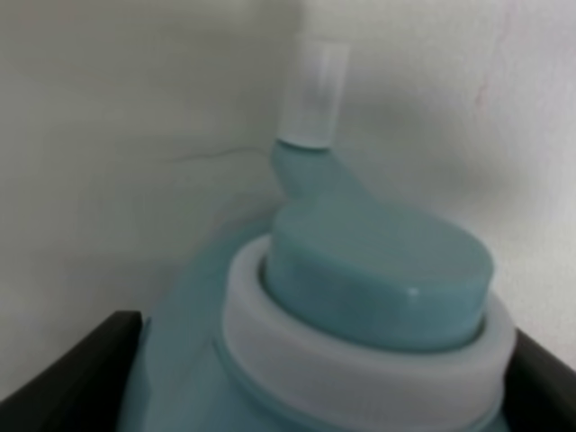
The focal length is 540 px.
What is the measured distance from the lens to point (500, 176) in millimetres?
122

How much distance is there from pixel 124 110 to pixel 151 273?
4.2 centimetres

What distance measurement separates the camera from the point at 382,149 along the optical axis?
0.405 feet

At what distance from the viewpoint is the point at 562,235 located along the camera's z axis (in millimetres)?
126

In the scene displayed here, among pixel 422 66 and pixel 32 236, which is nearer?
pixel 422 66

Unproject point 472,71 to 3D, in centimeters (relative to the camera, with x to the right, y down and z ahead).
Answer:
(3.9, -3.1, 11.5)

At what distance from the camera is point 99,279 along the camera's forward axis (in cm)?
14.5

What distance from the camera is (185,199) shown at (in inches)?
5.27

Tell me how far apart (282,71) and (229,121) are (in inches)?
0.67

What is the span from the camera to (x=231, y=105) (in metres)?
0.12

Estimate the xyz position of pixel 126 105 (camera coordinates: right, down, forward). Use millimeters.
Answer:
(-37, -27, 128)

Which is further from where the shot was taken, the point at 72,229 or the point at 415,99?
the point at 72,229

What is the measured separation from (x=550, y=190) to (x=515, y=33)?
0.04 metres

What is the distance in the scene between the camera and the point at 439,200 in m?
0.13

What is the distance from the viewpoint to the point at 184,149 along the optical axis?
13.0 cm

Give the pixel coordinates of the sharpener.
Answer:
(360, 271)
